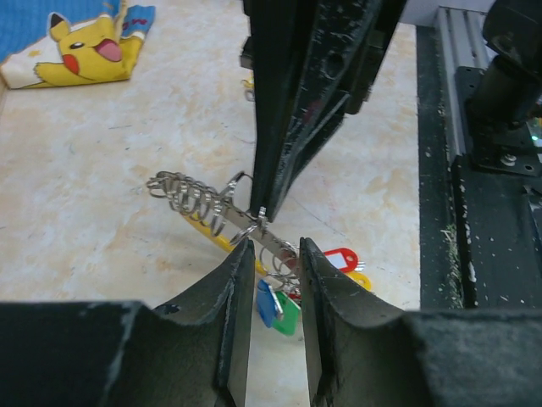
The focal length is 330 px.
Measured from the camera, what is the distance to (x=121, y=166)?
1.100 feet

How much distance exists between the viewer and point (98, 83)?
0.422 meters

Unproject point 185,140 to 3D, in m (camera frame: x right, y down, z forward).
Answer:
(-0.098, -0.070, 0.362)

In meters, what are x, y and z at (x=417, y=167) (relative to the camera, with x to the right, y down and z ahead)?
(0.150, -0.038, 0.347)

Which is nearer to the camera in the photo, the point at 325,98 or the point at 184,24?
the point at 325,98

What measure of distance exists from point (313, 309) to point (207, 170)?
10.50 inches

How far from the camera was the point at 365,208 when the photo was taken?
31.3 centimetres

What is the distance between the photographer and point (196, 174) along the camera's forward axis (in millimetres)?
332

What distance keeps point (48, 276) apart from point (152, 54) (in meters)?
0.341

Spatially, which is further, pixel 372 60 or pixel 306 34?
pixel 372 60

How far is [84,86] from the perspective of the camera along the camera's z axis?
41.7cm

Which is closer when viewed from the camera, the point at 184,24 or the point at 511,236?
the point at 511,236

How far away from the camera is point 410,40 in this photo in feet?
1.706

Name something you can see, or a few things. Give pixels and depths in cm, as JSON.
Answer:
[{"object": "hanging keys", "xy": [267, 306], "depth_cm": 22.2}]

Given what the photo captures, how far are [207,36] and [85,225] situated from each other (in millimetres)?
355

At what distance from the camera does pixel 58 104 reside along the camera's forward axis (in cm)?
39.3

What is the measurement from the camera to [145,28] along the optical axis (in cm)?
49.6

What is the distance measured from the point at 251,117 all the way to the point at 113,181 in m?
0.167
